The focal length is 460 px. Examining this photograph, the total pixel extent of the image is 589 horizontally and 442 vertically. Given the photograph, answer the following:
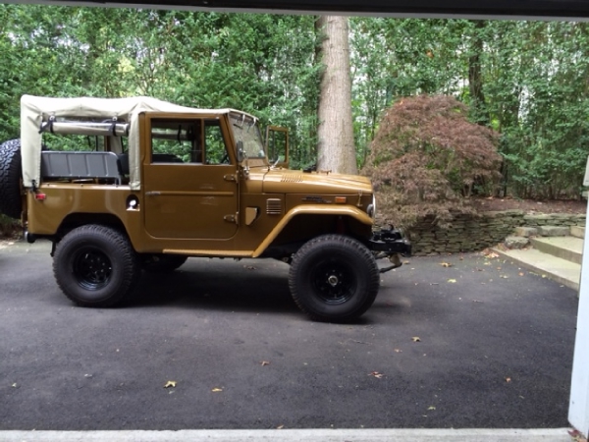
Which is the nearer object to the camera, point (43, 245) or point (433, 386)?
point (433, 386)

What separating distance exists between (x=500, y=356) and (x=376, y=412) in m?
1.51

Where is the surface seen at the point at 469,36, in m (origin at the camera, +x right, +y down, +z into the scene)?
(3.67, -3.86, 9.58)

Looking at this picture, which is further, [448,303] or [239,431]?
[448,303]

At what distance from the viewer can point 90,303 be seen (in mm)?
4832

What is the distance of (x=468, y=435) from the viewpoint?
2.56 metres

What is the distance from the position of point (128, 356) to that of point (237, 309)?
1.44m

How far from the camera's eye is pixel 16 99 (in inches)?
342

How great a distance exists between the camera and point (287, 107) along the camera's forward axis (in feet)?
29.0

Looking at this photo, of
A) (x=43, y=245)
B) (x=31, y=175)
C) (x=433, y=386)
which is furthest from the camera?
(x=43, y=245)

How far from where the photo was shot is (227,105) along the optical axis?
8.70 m

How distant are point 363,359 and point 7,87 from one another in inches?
333

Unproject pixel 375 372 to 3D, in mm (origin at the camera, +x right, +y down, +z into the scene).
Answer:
(605, 1134, 3418)

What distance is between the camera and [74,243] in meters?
4.76

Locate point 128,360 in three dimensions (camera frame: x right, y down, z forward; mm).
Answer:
(-1304, 1096, 3584)

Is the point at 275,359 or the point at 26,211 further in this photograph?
the point at 26,211

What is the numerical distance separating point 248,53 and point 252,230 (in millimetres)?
5363

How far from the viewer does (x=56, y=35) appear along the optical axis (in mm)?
9586

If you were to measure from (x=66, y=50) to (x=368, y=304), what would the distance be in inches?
339

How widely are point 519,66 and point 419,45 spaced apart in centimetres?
202

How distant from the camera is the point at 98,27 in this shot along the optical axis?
31.3ft

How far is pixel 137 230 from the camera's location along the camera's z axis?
188 inches

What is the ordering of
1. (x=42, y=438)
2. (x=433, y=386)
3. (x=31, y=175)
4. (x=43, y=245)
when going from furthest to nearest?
1. (x=43, y=245)
2. (x=31, y=175)
3. (x=433, y=386)
4. (x=42, y=438)
